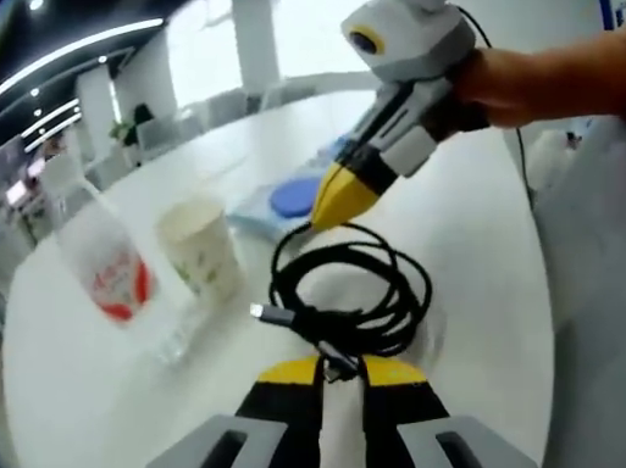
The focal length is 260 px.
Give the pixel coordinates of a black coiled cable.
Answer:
[354,289]

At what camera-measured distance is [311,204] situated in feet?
1.08

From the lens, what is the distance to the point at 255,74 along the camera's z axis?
2766 mm

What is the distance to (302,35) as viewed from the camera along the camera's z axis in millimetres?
2228

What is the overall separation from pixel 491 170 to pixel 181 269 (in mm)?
499

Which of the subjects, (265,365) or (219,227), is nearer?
(265,365)

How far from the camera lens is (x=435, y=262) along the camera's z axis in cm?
22.7

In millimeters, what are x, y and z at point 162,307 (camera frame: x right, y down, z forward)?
(-114, 53, 165)

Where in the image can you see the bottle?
[109,280]

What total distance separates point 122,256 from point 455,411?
231 mm

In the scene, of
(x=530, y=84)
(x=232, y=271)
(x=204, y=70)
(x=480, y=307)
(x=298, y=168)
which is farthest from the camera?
(x=204, y=70)

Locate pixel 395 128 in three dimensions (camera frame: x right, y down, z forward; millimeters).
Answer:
(49, -65, 142)

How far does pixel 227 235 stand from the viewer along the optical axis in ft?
0.71

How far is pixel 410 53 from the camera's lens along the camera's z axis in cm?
11.9

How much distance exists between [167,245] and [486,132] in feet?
2.74

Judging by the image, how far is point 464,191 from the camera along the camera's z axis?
1.080 ft

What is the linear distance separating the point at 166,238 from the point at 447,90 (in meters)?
0.22

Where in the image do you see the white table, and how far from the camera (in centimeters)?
[475,235], 24.8 centimeters

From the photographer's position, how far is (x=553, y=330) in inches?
5.26

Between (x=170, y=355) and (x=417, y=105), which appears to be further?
(x=170, y=355)
